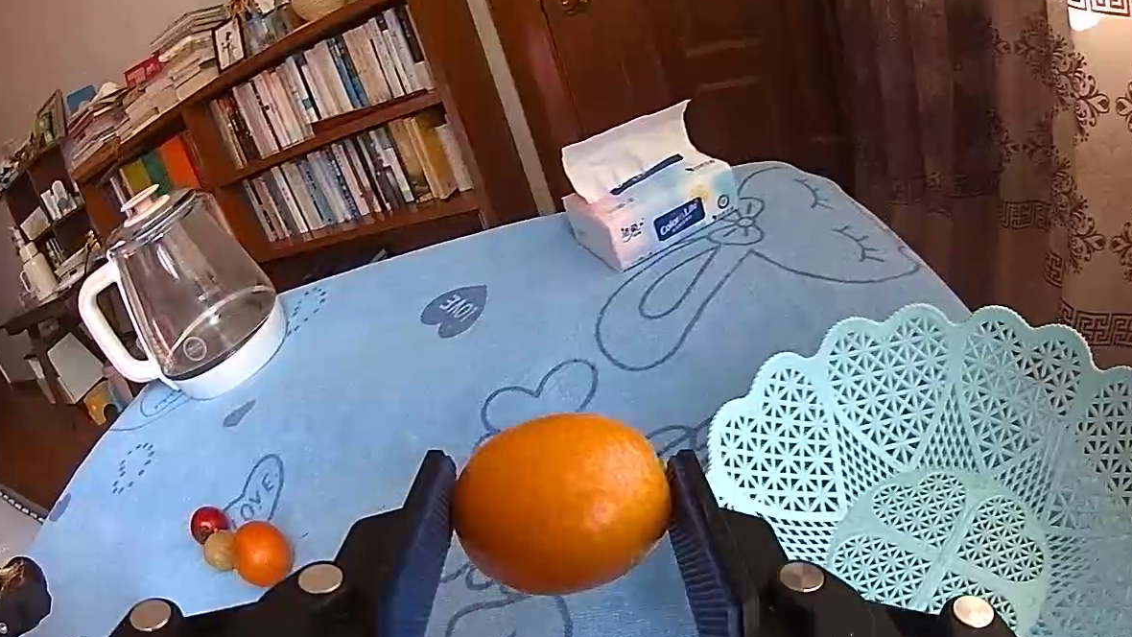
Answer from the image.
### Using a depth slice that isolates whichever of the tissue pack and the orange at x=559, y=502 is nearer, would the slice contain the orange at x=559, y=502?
Yes.

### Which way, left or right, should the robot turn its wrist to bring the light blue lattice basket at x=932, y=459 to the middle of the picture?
Right.

